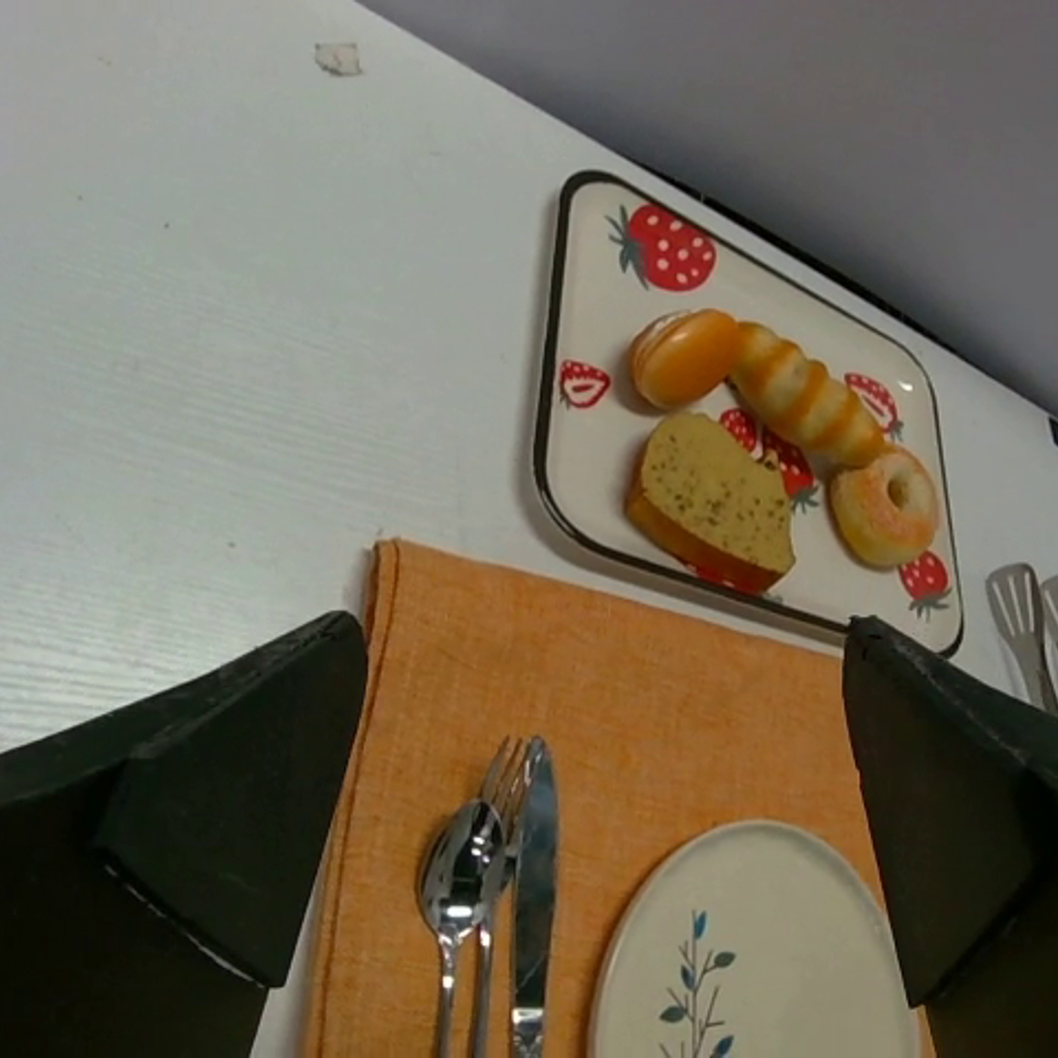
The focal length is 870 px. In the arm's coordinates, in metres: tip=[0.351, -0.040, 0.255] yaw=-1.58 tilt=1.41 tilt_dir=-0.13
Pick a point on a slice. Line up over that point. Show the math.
Slice: at (704, 501)
Where the gripper would land: (242, 820)
Offset right in the image ~ 0.200 m
Offset up in the image ~ 0.191 m
Image right, in the arm's axes = (cos(yaw), sin(yaw)) = (cos(-1.58), sin(-1.58)) = (-0.009, -1.000)
Image up, in the arm's axes = (-sin(yaw), cos(yaw)) = (1.000, -0.009)
Move = offset right * image right + offset up * image up = 0.200 * (-0.009, -1.000) + 0.191 * (1.000, -0.009) = (0.189, -0.202) m
Goal = tip + move = (0.351, -0.040) + (0.189, -0.202) = (0.540, -0.242) m
Length of the move = sqrt(0.189**2 + (-0.202)**2) = 0.277 m
Lined up before the move (within 0.02 m)? 0.277 >= 0.02, so no
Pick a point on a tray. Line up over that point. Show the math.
Tray: at (611, 281)
Where the gripper would land: (242, 820)
Offset right in the image ~ 0.145 m
Offset up in the image ~ 0.336 m
Image right, in the arm's axes = (cos(yaw), sin(yaw)) = (cos(-1.58), sin(-1.58)) = (-0.009, -1.000)
Image up, in the arm's axes = (-sin(yaw), cos(yaw)) = (1.000, -0.009)
Move = offset right * image right + offset up * image up = 0.145 * (-0.009, -1.000) + 0.336 * (1.000, -0.009) = (0.335, -0.148) m
Goal = tip + move = (0.351, -0.040) + (0.335, -0.148) = (0.686, -0.188) m
Length of the move = sqrt(0.335**2 + (-0.148)**2) = 0.366 m
Lined up before the move (within 0.02 m)? 0.366 >= 0.02, so no
